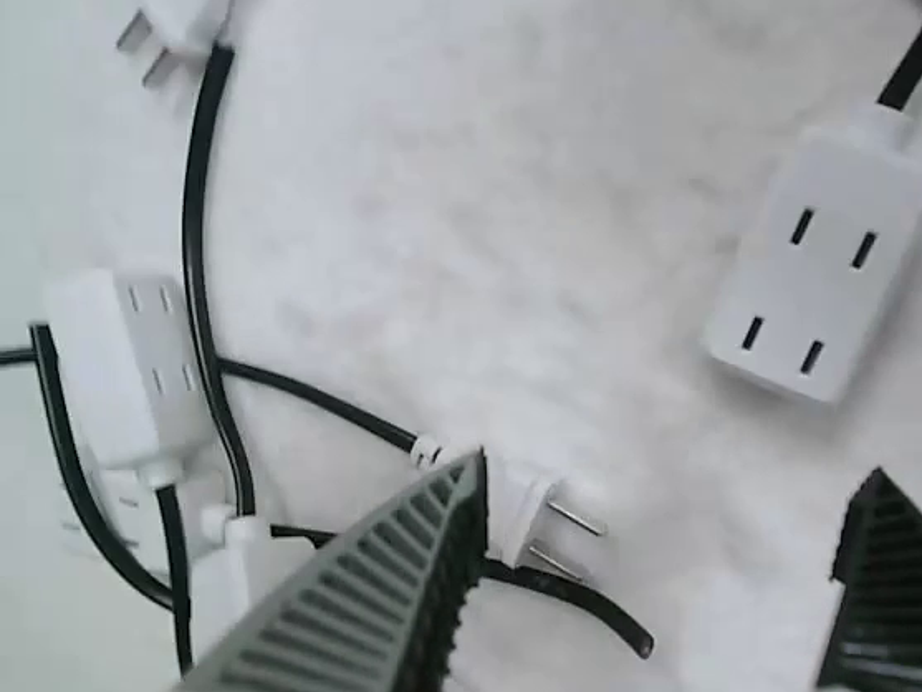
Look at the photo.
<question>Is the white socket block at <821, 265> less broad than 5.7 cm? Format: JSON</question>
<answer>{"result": true}</answer>
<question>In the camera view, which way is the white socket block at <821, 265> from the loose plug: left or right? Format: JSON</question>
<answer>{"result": "right"}</answer>
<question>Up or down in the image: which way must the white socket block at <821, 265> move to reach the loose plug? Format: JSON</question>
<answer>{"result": "down"}</answer>
